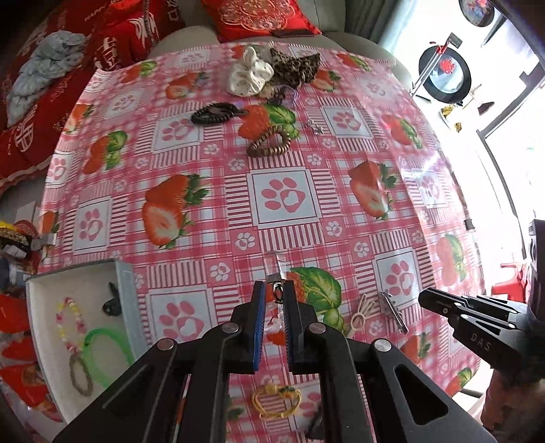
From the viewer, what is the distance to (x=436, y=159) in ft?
0.98

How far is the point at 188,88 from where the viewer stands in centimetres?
27.3

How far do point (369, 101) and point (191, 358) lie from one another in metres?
0.44

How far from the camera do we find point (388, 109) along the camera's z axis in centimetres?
31.6

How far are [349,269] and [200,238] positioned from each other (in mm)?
163

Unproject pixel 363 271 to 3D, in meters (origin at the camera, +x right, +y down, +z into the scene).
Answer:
(0.101, 0.044, 0.220)

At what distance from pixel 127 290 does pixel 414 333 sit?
33.2 cm

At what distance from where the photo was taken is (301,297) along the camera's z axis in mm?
204

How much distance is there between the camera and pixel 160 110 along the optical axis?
0.837 feet

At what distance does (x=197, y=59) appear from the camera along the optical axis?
1.004 feet

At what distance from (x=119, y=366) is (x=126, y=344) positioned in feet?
0.11

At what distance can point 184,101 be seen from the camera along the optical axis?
26.3 cm

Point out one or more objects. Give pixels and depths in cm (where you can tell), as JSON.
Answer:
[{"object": "clear hair clip", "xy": [277, 273]}, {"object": "black coil tie", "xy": [213, 114]}, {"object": "green ring", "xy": [106, 351]}, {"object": "white tray", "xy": [41, 307]}, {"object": "white scrunchie", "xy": [249, 73], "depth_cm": 24.6}, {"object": "bead bracelet", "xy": [68, 317]}]

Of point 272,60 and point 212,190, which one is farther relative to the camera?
point 272,60

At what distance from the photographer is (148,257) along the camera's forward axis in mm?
196

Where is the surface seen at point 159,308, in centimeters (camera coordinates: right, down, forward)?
(-11.8, 7.7, 18.3)

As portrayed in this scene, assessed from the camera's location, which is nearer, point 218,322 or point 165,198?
point 218,322

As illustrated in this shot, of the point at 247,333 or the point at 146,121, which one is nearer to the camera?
the point at 247,333
